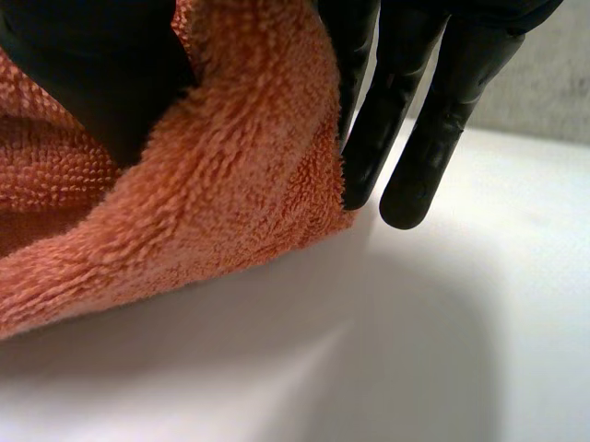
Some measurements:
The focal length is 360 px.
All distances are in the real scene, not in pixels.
Straight-line distance, pixel (570, 73) to pixel (584, 96): 3 cm.
The real-world distance between pixel (582, 124) and pixel (554, 53) is approximately 10 cm.
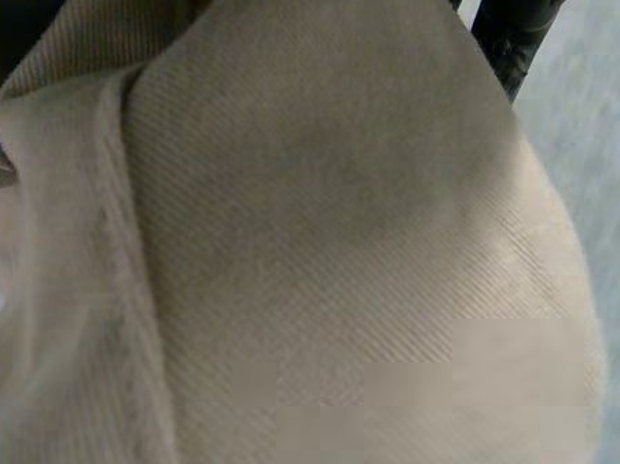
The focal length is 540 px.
Straight-line distance, pixel (597, 214) to pixel (616, 327): 10 cm.
The real-world distance between pixel (600, 161) and pixel (546, 65) is approximately 10 cm.
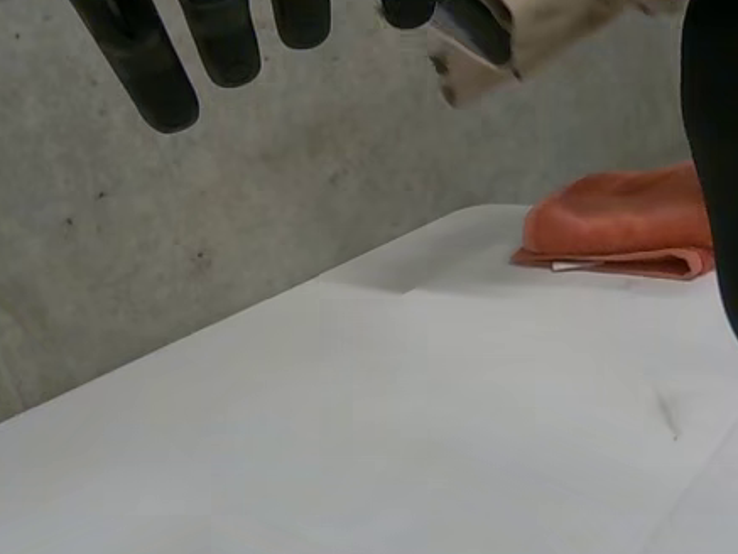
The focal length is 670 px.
Straight-line distance, the small white tag at (571, 266) to pixel (269, 80): 40 cm.
The real-world distance between pixel (287, 98) and pixel (225, 147) is approximately 10 cm.
